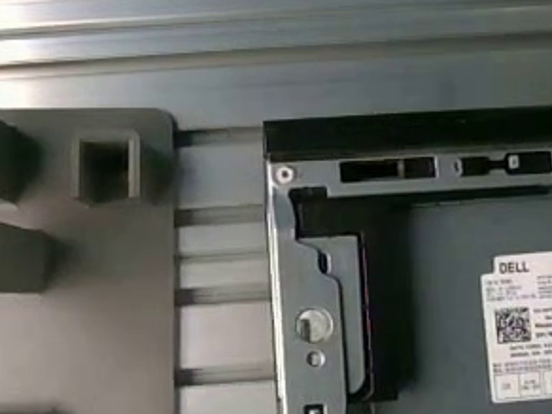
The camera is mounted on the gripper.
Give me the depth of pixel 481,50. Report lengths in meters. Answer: 0.383 m.
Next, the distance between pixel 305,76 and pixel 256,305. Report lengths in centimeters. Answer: 11.8 cm.
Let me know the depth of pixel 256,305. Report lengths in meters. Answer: 0.370 m.
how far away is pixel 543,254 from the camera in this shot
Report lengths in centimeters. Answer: 21.6 cm.
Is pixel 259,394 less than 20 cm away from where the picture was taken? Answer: No.
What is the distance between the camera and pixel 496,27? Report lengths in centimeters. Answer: 38.4 cm.
